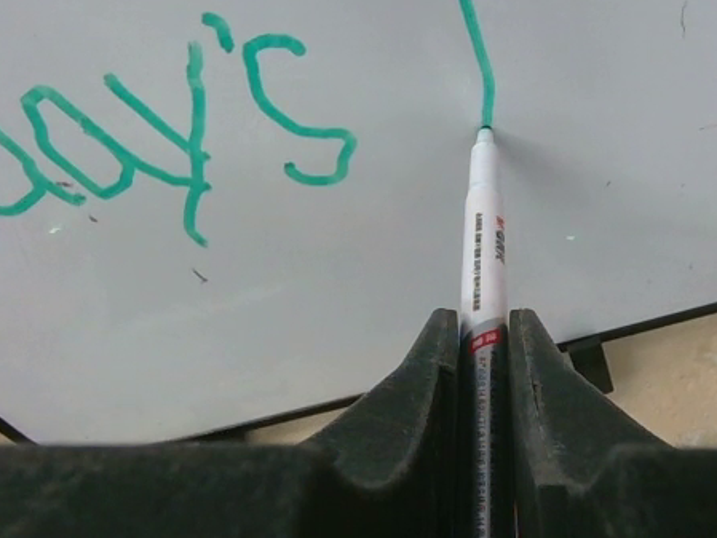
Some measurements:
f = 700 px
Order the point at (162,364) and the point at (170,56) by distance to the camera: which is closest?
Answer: point at (170,56)
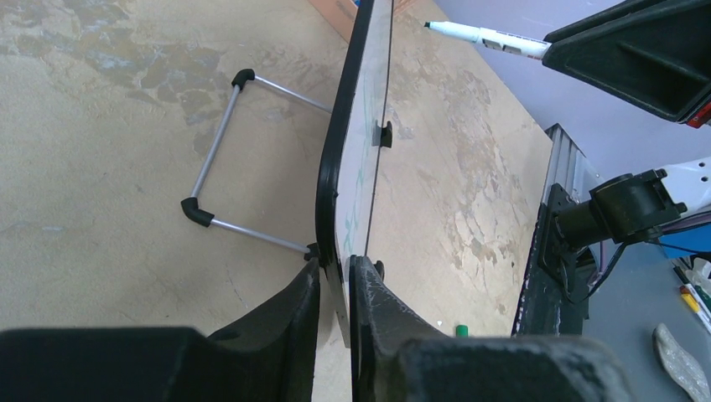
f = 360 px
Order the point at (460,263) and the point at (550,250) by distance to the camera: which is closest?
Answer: point at (460,263)
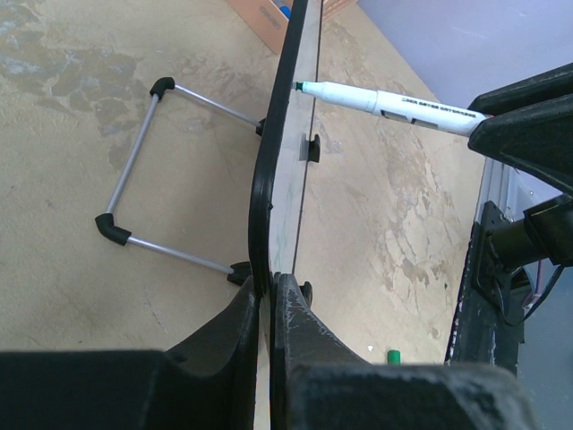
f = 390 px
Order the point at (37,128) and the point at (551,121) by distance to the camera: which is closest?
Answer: point at (551,121)
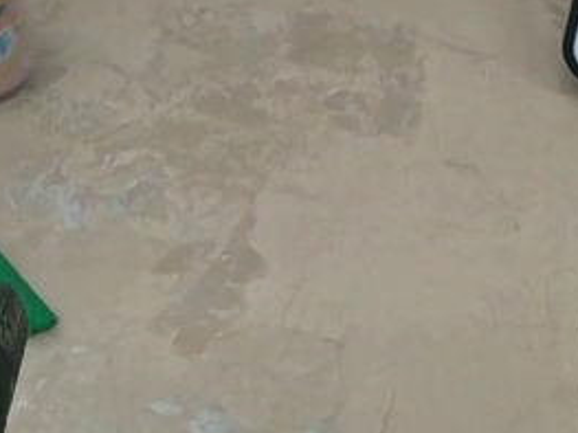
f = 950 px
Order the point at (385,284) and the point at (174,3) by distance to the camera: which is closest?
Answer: point at (385,284)
